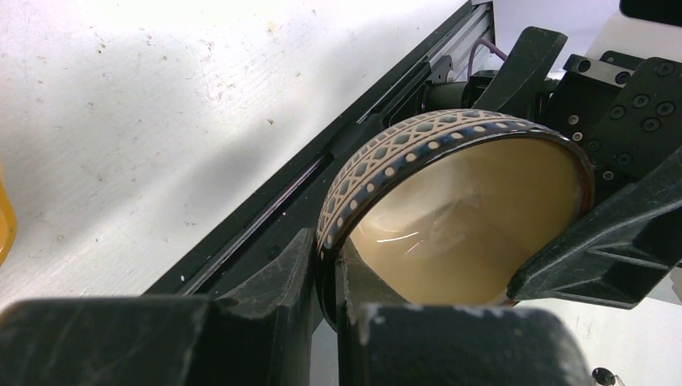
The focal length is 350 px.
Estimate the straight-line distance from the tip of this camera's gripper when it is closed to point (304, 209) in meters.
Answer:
0.18

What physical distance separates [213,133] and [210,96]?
2.5cm

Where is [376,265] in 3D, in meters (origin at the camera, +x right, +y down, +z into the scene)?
(0.017, 0.032, 0.162)

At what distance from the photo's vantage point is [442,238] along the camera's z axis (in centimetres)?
17.0

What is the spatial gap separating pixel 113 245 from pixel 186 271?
0.177 ft

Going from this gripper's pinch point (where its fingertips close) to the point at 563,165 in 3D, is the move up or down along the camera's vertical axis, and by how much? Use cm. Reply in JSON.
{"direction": "up", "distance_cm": 2.9}

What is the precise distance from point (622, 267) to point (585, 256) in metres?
0.04

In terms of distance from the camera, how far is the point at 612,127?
0.558 ft

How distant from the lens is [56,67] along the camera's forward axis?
0.17m

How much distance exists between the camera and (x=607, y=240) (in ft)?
0.47

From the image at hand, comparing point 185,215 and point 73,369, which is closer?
point 73,369

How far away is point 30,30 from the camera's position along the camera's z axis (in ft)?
0.53

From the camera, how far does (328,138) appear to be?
1.118 feet

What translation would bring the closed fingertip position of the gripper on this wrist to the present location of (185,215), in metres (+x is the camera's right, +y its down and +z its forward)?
(-0.098, -0.004, 0.084)

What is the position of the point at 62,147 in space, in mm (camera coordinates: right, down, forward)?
(-142, -26, 176)

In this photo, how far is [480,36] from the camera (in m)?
0.62

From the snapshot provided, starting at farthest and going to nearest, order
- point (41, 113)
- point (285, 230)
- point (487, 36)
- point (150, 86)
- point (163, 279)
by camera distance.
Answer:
point (487, 36), point (285, 230), point (163, 279), point (150, 86), point (41, 113)

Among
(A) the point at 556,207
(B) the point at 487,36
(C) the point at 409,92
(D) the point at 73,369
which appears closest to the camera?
(D) the point at 73,369

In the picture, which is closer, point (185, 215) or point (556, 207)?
point (556, 207)

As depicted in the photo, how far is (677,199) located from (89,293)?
28.1cm

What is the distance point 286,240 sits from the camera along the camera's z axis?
1.029ft

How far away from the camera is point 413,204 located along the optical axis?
0.531ft

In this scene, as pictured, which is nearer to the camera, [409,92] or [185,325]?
[185,325]

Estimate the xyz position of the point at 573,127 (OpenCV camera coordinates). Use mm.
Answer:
(131, -39, 194)

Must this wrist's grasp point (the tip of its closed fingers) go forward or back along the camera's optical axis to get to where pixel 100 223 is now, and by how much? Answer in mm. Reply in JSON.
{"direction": "forward", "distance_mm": 45}

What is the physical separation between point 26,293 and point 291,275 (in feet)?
0.55

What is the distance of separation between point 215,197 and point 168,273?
0.196ft
